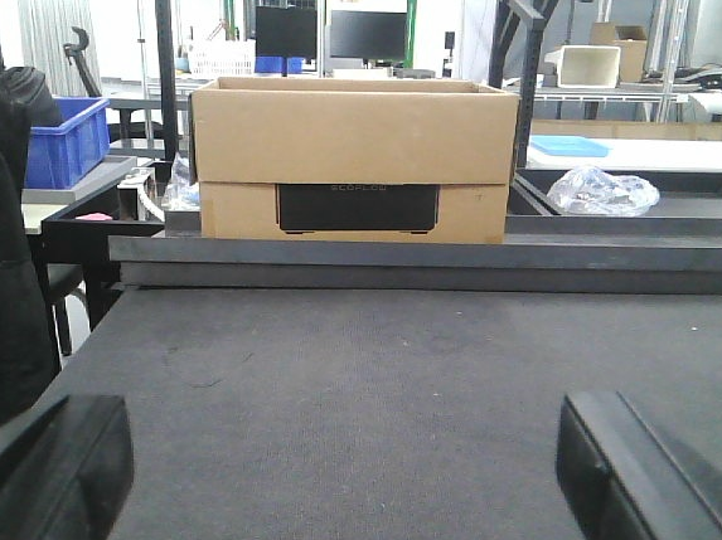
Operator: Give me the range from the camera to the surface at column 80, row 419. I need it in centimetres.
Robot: 9.7 cm.
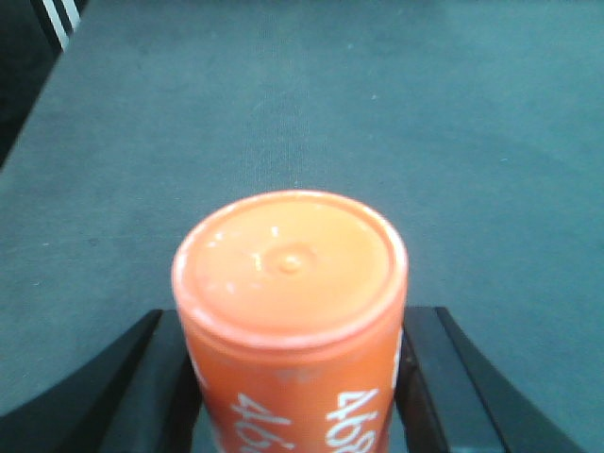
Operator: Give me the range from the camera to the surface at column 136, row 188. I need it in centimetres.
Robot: 49.0 cm.
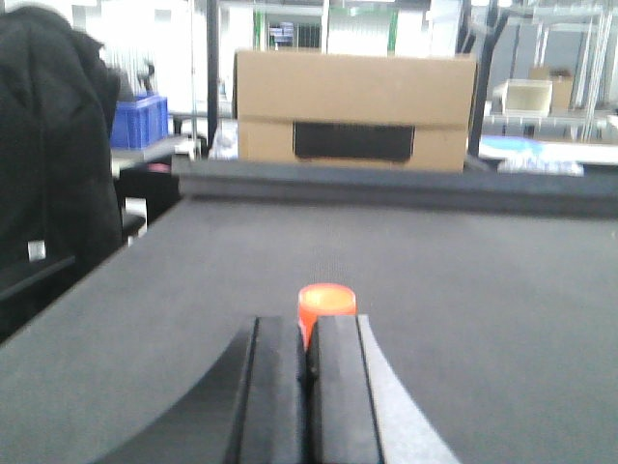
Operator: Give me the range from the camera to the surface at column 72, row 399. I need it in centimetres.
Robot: 36.3 cm.
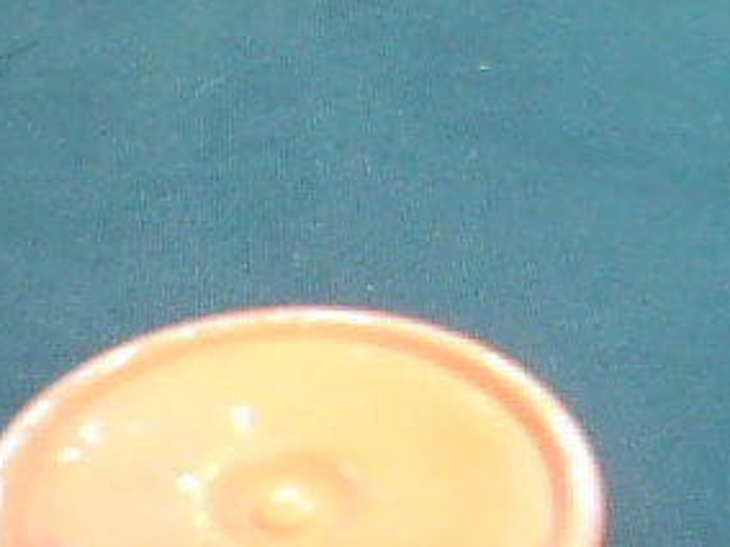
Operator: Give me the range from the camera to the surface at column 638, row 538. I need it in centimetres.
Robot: 46.6 cm.
